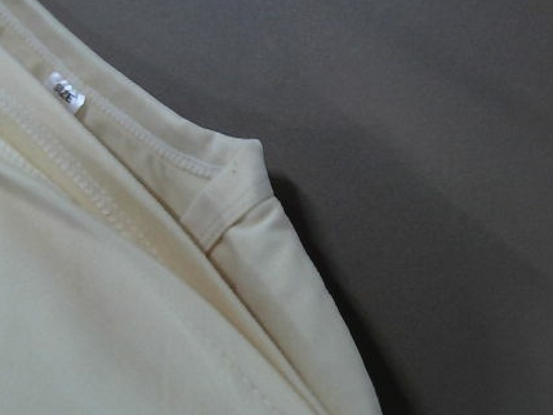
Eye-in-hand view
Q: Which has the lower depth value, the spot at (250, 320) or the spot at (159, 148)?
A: The spot at (250, 320)
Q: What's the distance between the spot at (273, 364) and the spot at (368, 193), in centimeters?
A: About 6.7 cm
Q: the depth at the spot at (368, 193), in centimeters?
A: About 20.6 cm
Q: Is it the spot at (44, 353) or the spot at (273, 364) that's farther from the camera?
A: The spot at (44, 353)
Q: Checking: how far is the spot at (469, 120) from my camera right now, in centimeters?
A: About 19.7 cm
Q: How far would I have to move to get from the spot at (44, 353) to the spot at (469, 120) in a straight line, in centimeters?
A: About 16.8 cm
